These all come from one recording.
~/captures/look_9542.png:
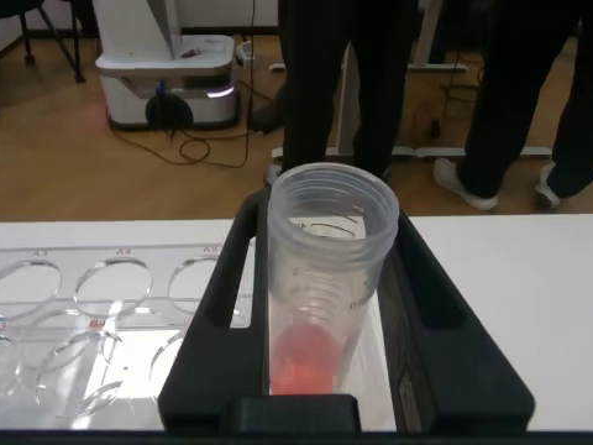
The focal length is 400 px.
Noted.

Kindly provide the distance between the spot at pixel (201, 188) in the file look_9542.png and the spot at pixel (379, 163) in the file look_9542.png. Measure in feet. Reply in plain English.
Looks like 2.1 feet.
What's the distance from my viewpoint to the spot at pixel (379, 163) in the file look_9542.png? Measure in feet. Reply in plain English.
Close to 4.5 feet.
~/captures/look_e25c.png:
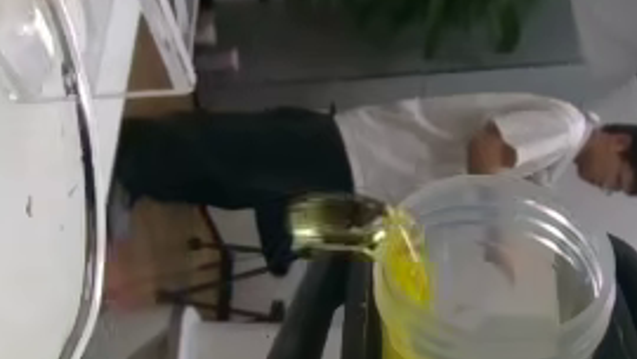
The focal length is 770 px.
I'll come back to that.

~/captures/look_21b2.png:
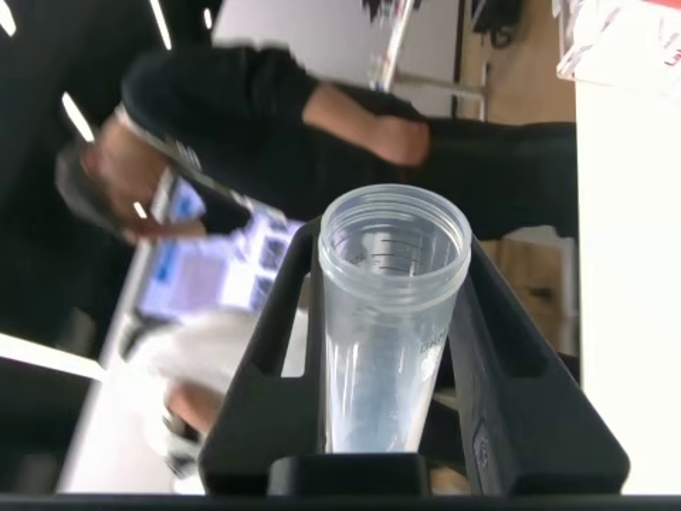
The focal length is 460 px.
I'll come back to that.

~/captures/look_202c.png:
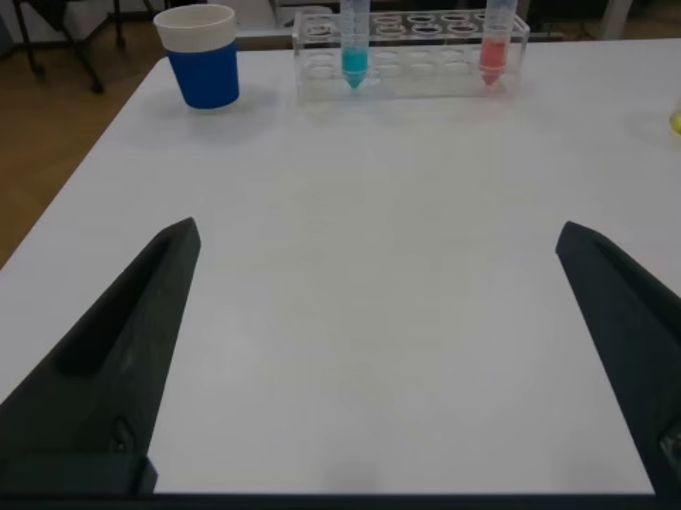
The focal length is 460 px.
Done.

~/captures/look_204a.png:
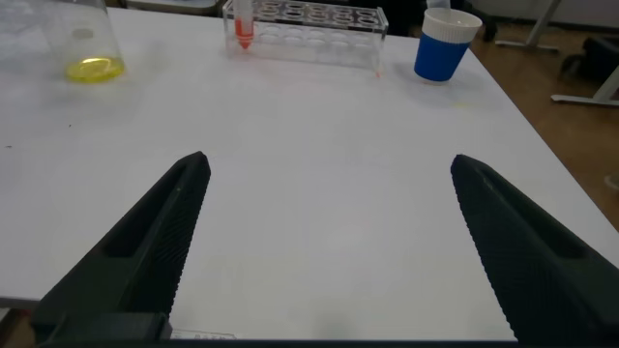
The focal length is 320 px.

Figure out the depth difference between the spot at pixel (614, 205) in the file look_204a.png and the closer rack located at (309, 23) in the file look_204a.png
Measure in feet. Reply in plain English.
It's 2.9 feet farther away.
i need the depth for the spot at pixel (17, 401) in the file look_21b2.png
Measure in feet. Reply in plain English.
It's roughly 11.7 feet from the lens.
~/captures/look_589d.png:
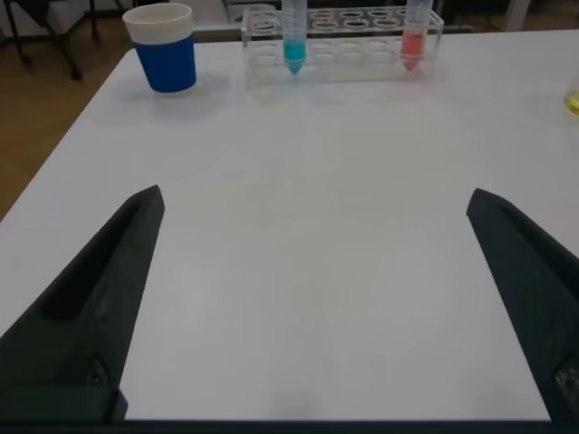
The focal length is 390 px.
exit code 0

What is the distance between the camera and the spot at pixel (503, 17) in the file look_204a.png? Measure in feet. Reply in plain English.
The spot at pixel (503, 17) in the file look_204a.png sits about 10.3 feet away.
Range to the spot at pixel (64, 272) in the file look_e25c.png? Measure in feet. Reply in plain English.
That's 1.2 feet.
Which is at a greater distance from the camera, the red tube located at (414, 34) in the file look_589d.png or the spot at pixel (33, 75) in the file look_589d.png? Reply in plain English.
Looks like the spot at pixel (33, 75) in the file look_589d.png.
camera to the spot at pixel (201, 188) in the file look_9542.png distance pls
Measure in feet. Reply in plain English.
Estimated at 4.9 feet.
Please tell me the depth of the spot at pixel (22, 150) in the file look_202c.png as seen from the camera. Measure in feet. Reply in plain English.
The depth is 6.2 feet.
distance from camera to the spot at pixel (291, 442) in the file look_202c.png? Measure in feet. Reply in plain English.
About 0.7 feet from the camera.
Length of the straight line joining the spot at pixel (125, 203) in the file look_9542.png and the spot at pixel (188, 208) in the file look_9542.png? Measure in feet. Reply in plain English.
Roughly 0.8 feet in a straight line.
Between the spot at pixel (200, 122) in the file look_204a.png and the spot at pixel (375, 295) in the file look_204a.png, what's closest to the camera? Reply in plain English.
The spot at pixel (375, 295) in the file look_204a.png.
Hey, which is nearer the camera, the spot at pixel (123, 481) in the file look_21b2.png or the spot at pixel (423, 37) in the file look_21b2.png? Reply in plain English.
The spot at pixel (123, 481) in the file look_21b2.png.
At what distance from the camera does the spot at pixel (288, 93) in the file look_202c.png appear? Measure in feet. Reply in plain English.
Maybe 1.7 feet.
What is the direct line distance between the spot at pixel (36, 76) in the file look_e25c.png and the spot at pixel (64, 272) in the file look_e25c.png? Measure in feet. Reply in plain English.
About 0.3 feet apart.
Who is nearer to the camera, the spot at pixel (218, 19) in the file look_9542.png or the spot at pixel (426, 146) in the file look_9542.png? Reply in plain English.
The spot at pixel (426, 146) in the file look_9542.png is closer to the camera.
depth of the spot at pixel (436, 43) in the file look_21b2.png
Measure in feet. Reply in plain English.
Somewhere near 13.4 feet.
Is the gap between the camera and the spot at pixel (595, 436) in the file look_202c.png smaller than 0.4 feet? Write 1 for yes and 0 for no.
0
